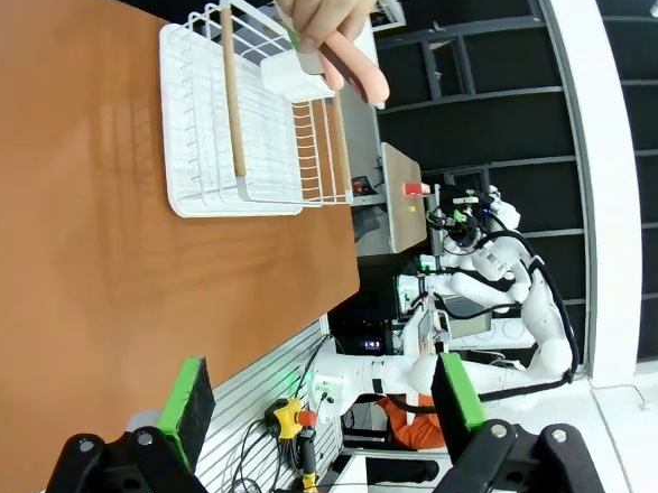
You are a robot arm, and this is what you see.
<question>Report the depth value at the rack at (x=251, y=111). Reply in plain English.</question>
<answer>The rack at (x=251, y=111) sits about 76.4 centimeters away.</answer>
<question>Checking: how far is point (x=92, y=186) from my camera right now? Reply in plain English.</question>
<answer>Roughly 42.2 centimeters from the viewpoint.</answer>
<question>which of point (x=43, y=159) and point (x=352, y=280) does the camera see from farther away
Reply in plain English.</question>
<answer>My answer is point (x=352, y=280).</answer>
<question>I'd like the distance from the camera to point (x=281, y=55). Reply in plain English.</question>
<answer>75.5 centimeters, roughly.</answer>
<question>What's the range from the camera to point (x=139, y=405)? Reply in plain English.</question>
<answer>I'd estimate 45.3 centimeters.</answer>
